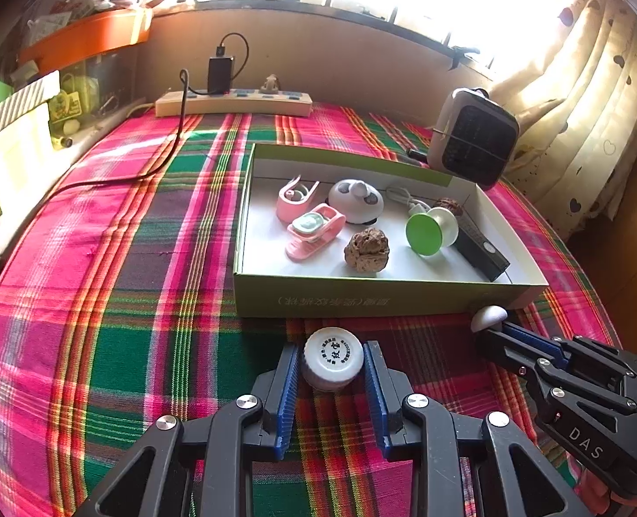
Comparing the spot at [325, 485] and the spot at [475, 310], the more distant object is the spot at [475, 310].
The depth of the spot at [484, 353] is 14 centimetres.
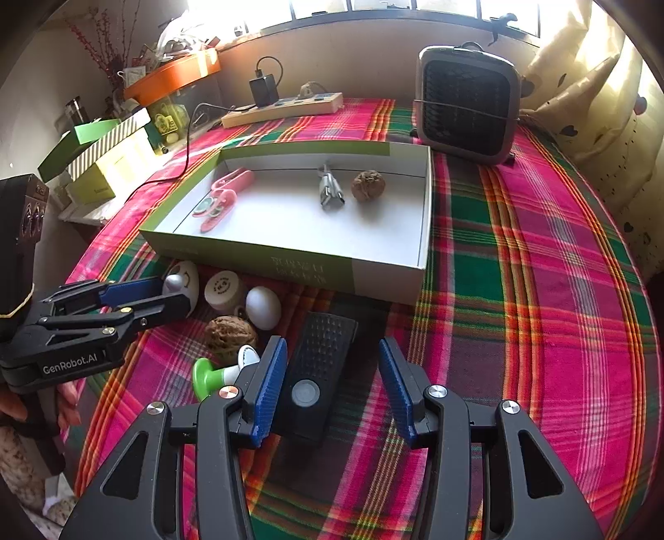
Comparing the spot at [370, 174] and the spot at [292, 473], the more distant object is the spot at [370, 174].
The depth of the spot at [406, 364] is 9 centimetres.
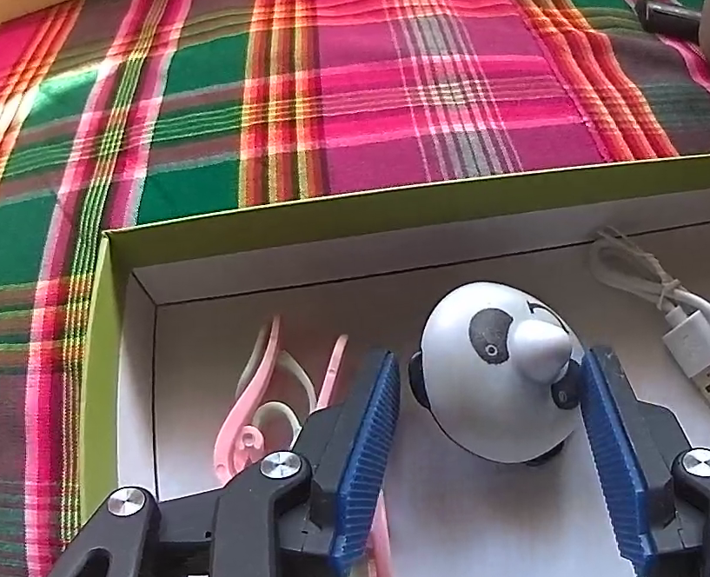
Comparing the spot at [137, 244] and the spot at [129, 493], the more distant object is the spot at [137, 244].
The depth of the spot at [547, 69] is 19 centimetres.
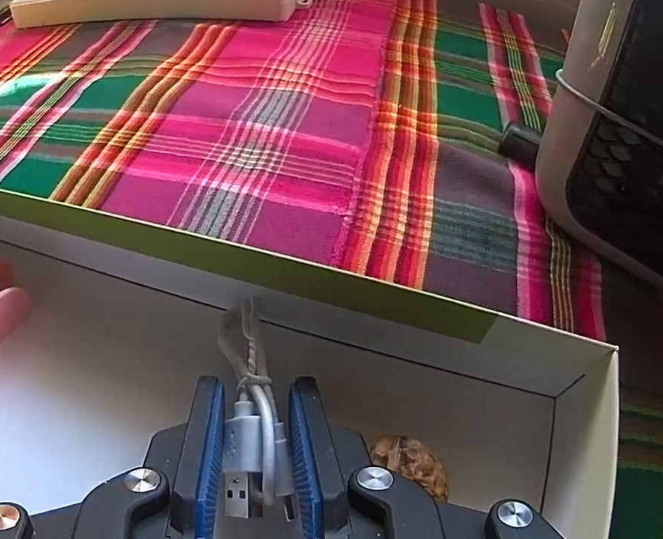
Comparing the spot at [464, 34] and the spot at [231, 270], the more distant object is the spot at [464, 34].
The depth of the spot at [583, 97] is 13 centimetres.
